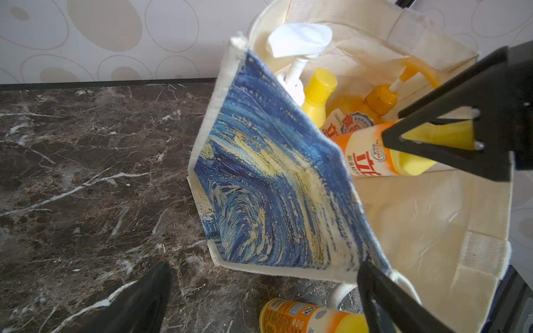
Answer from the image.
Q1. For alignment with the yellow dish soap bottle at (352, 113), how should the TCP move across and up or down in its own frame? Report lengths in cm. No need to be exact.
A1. right by 12 centimetres, up by 3 centimetres

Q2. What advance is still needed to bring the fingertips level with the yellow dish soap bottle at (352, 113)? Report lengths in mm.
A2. 202 millimetres

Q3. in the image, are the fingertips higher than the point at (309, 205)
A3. no

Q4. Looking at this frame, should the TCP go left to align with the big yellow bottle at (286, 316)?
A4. no

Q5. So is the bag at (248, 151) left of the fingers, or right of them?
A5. left

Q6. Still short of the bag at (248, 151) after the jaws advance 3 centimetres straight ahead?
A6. yes

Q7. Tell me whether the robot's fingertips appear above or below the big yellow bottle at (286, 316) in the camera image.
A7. above

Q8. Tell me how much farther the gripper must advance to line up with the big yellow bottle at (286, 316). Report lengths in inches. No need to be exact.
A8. 2 inches

